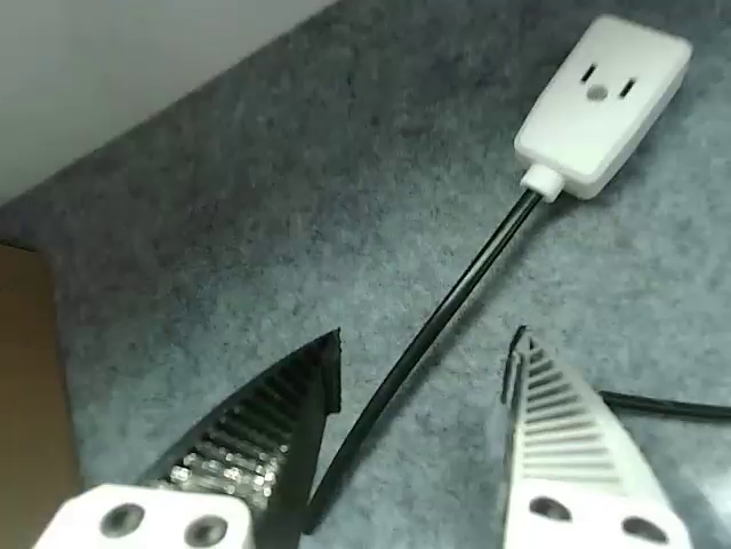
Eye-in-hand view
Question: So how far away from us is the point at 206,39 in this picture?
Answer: 215 millimeters

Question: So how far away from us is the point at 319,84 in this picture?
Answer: 218 millimeters

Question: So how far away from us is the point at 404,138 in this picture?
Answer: 196 millimeters

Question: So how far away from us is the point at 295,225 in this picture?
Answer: 205 millimeters

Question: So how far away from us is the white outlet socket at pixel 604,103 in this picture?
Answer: 150 millimeters

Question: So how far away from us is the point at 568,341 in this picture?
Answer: 157 millimeters

